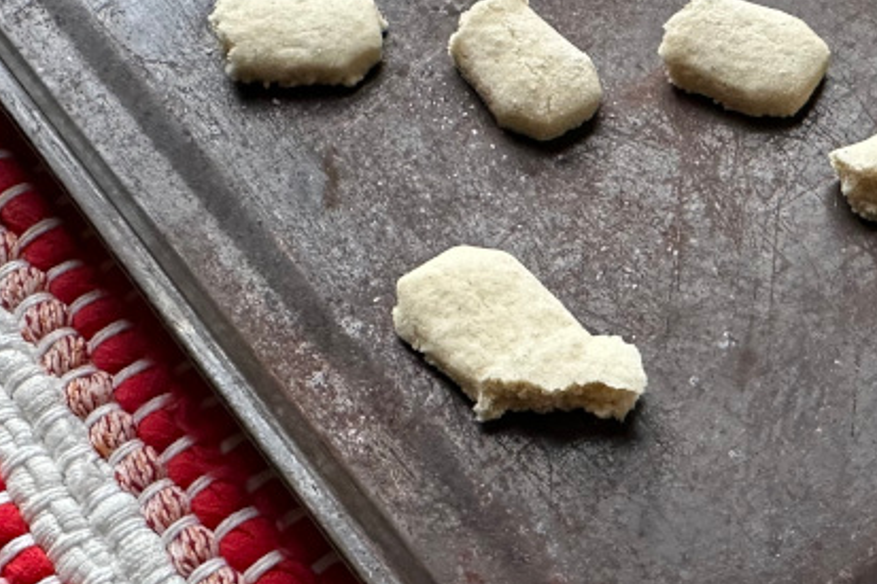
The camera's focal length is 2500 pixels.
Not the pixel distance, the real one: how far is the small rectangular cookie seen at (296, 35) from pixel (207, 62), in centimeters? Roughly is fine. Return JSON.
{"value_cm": 2}

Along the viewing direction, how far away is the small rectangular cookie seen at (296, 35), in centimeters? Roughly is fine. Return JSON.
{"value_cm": 45}

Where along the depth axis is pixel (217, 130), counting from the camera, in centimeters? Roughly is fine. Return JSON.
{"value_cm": 44}

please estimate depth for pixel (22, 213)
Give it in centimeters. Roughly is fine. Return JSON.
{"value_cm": 44}

